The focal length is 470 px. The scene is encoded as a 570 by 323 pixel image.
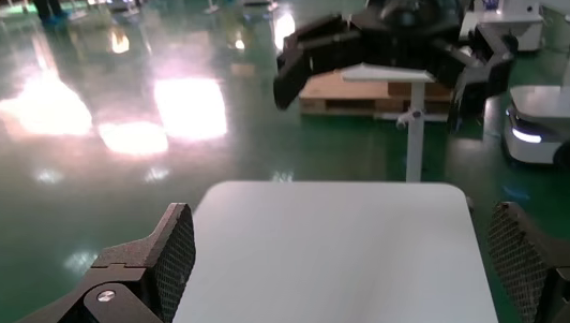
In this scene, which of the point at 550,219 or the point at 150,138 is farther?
the point at 150,138

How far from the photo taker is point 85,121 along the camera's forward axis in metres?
2.825

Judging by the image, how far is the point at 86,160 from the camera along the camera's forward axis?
2.396 metres

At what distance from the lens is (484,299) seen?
2.223 ft

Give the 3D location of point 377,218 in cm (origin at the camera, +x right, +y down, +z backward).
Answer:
(17.7, 10.9, -87.4)

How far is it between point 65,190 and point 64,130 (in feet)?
2.330

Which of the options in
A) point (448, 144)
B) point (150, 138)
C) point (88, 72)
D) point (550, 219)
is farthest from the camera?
point (88, 72)

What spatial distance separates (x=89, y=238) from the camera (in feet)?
5.985

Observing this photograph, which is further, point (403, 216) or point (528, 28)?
point (528, 28)

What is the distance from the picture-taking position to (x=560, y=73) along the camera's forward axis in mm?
2626

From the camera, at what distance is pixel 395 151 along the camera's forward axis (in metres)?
2.297

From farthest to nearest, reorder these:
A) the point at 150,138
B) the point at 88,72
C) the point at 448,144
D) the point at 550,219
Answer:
1. the point at 88,72
2. the point at 150,138
3. the point at 448,144
4. the point at 550,219

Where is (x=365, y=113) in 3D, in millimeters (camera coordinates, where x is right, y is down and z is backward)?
(447, -261, -2564)

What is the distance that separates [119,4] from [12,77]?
2.529 meters

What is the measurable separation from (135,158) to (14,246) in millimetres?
732

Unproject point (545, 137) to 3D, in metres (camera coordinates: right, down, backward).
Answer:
(0.993, -0.089, -1.732)

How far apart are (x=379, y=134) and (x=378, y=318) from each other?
1.866 meters

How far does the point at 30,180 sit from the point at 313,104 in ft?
4.797

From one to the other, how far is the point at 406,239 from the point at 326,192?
0.691 feet

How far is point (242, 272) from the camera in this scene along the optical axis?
2.506ft

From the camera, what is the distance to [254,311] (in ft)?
2.266

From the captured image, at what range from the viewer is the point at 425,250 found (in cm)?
78.5

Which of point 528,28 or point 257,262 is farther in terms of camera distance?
point 528,28
